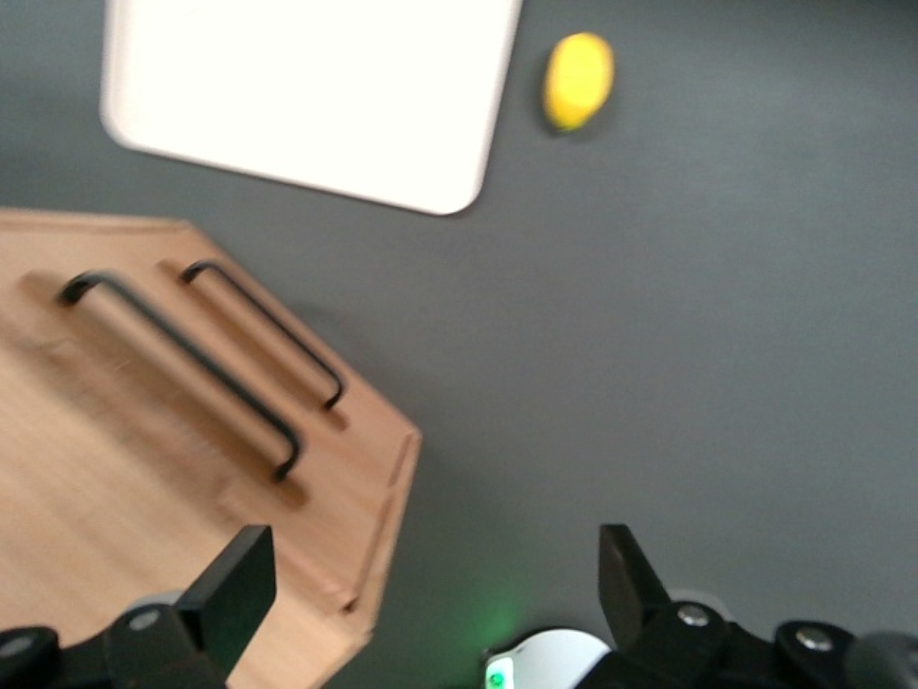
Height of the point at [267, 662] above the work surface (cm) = 35.3
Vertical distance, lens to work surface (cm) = 59.0
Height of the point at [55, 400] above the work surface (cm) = 34.0
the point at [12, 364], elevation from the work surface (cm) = 34.0
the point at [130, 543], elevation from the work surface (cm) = 36.5
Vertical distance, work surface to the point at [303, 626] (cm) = 35.0
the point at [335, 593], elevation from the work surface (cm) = 32.9
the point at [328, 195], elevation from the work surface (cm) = 0.0
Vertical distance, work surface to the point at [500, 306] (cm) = 0.0
